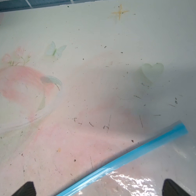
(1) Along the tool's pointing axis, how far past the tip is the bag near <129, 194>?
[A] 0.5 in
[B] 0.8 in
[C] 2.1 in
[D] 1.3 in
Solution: [C]
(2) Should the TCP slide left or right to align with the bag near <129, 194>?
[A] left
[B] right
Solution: [B]
